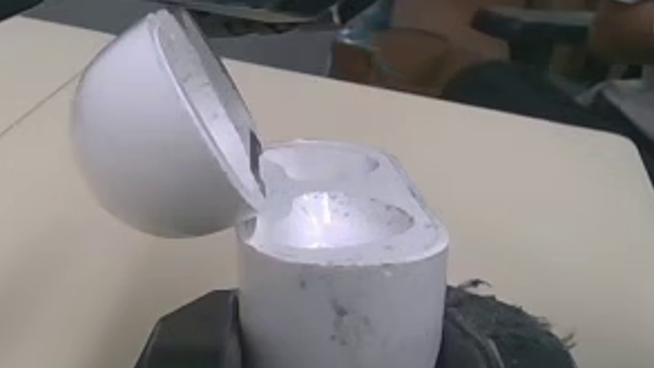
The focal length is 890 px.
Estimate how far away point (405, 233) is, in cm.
8.1
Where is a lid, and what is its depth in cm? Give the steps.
Pixel: (161, 130)
Opposite edges: (112, 44), (216, 231)
Size in pixels = sqrt((216 - 112)^2 + (231 - 44)^2) = 214 px
Real size: about 2.1 cm
Depth = focal length * real size / size in pixels = 890 * 2.1 / 214 = 8.7 cm
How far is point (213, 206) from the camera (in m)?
0.088
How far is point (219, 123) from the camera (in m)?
0.087
